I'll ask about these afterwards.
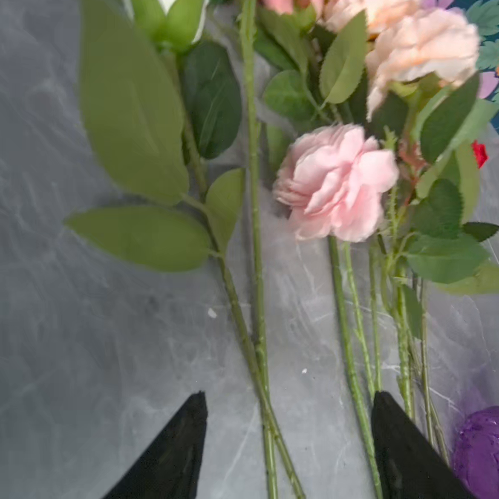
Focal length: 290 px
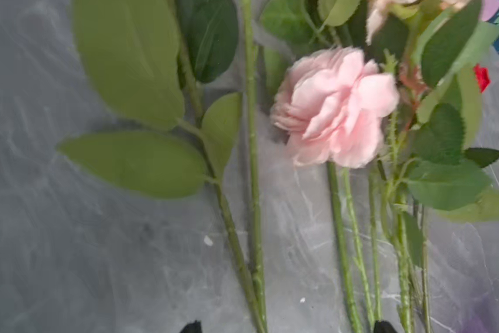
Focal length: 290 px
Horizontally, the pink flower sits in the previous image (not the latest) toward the right.
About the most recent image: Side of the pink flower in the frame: right.
